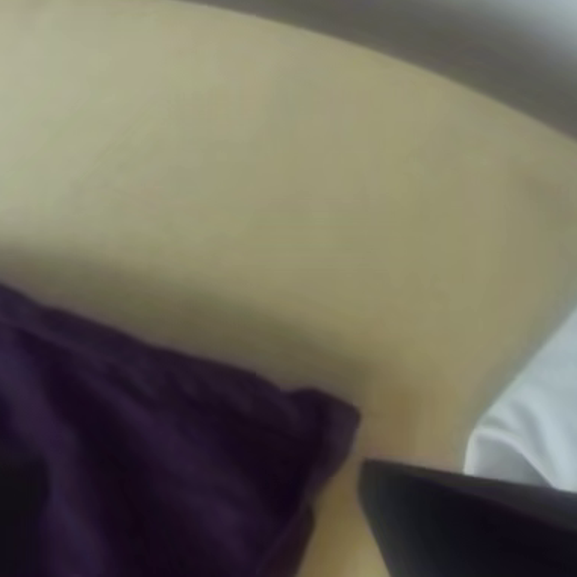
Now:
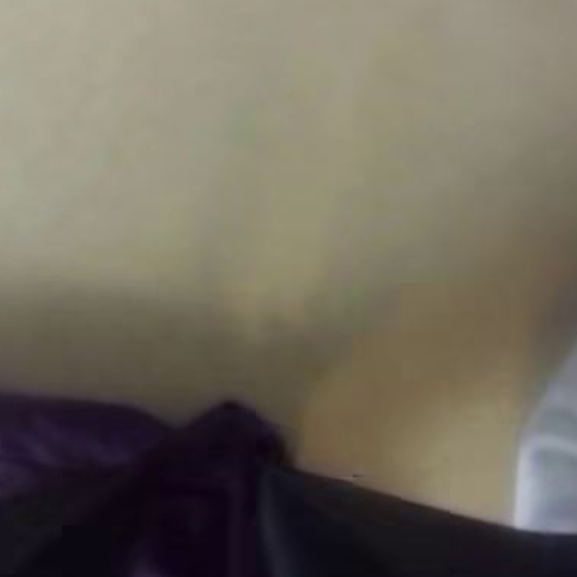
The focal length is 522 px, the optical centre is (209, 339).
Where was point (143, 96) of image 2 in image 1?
[289, 193]
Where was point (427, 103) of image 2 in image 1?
[447, 238]
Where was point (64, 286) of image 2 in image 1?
[217, 293]
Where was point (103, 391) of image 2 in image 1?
[229, 362]
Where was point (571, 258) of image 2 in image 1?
[512, 339]
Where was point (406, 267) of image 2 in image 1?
[418, 326]
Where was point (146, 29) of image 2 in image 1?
[297, 152]
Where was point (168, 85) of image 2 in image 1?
[306, 191]
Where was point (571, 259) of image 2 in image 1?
[511, 339]
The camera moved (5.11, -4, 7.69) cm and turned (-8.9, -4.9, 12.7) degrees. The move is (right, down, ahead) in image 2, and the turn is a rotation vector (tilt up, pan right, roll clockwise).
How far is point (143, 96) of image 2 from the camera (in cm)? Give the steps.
Same point in image 1: (289, 193)
Lens distortion: too large to triangulate
Depth by eye ≈ 12.4 cm
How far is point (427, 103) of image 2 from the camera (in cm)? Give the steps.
Same point in image 1: (447, 238)
Lens distortion: too large to triangulate
Depth by eye ≈ 11.0 cm
